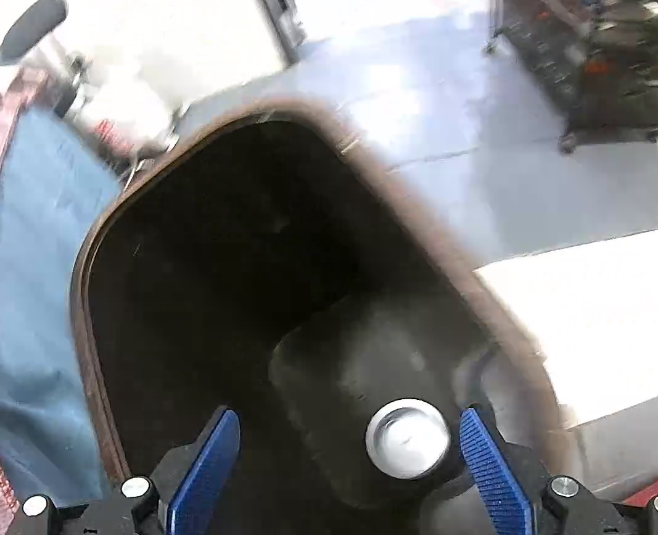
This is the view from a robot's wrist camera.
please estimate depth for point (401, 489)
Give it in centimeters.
Its depth is about 36.0 cm.
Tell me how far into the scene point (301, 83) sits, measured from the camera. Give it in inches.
Close to 44.1 in.
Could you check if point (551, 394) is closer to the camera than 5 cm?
no
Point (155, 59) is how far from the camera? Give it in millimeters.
Looks like 1047 mm.
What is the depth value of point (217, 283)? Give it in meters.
Looks like 0.353 m.
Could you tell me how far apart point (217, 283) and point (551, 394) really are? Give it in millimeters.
Around 304 mm.
